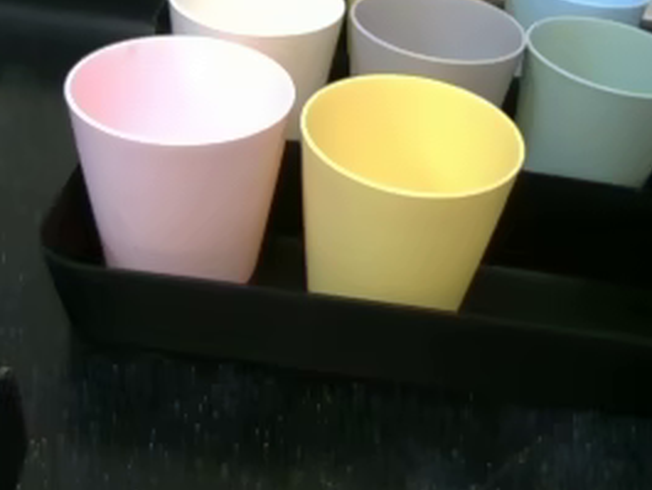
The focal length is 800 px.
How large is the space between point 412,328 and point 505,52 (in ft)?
0.543

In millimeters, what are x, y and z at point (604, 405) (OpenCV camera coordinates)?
(103, 59, 296)

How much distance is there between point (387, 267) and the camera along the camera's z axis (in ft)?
0.904

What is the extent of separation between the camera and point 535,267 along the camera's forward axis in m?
0.359

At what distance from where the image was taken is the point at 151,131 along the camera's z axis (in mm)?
312

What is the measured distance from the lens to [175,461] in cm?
26.7

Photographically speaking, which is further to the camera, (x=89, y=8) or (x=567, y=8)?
(x=89, y=8)

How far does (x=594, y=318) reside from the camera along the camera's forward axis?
34.0 centimetres

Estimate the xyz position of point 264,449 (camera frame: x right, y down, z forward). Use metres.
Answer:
(-0.020, 0.068, 0.274)

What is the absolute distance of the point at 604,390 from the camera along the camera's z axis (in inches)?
11.40

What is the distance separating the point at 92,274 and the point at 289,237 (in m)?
0.107

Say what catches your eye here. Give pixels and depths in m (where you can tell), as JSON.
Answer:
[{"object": "pink cup", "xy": [180, 156], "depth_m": 0.259}, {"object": "black tray", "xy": [574, 348], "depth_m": 0.274}, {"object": "yellow cup", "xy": [409, 190]}]

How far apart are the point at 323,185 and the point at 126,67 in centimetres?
9.1

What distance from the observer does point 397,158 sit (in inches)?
12.61

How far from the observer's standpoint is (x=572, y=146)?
1.160 feet

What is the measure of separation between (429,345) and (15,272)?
0.556 ft

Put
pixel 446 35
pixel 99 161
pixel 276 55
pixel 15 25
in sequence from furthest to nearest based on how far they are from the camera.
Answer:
pixel 15 25
pixel 446 35
pixel 276 55
pixel 99 161

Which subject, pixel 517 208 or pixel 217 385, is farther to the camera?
pixel 517 208
